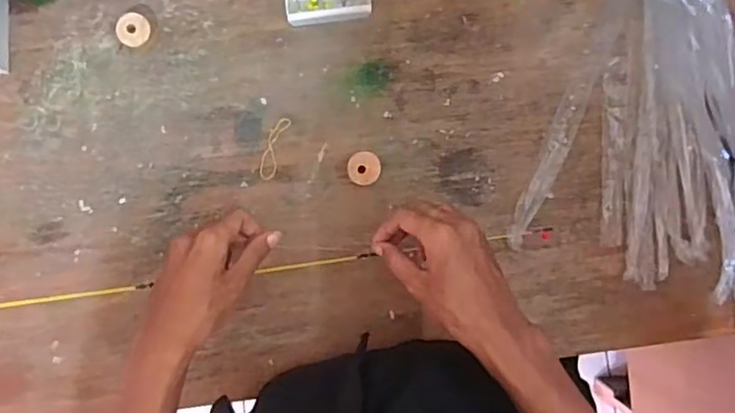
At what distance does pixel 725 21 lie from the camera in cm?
56.3

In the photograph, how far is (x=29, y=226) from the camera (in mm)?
608

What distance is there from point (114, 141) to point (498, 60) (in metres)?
0.400

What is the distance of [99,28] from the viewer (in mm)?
617

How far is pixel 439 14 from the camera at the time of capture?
622 millimetres

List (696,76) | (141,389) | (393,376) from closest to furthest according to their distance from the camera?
(141,389) < (393,376) < (696,76)

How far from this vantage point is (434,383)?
50.1 centimetres

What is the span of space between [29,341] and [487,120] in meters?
0.503

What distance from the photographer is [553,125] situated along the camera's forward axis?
0.620m

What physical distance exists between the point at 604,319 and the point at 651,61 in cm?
26.6

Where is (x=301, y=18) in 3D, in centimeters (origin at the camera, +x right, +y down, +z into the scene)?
(-6.5, -18.7, 59.4)

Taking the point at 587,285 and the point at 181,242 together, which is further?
the point at 587,285

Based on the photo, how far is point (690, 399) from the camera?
0.939 meters

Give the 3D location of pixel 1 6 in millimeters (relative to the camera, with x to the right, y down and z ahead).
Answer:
(-358, -197, 590)

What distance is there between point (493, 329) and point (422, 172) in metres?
0.215

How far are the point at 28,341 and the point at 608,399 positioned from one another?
3.599 ft

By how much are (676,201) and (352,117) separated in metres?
0.333

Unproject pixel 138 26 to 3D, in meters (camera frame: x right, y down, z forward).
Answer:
(-0.225, -0.178, 0.594)

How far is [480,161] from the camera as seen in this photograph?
2.046 ft

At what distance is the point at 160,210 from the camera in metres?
0.617

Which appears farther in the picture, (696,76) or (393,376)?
(696,76)

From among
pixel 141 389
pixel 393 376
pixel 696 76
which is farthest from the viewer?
pixel 696 76

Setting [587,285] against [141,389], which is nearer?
[141,389]
